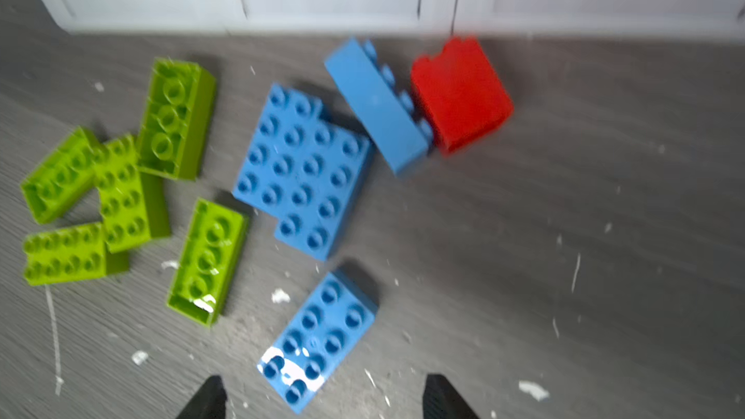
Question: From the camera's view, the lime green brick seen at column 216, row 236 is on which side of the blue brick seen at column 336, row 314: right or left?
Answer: Left.

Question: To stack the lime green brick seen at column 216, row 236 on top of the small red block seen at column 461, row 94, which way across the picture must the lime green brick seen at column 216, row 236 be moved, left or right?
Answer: Right.

